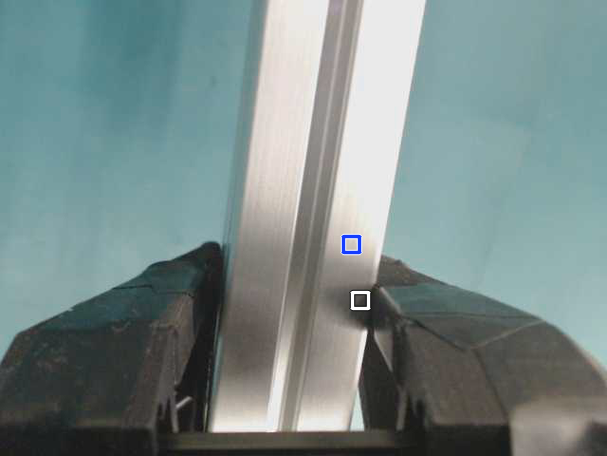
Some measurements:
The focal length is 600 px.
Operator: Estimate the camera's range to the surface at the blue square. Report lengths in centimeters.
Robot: The surface at the blue square appears at a camera distance of 11.9 centimeters.
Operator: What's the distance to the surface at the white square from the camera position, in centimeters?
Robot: The depth of the surface at the white square is 12.1 centimeters.
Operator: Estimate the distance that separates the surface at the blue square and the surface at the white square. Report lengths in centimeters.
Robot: The surface at the white square lies at a distance from the surface at the blue square of about 1.2 centimeters.
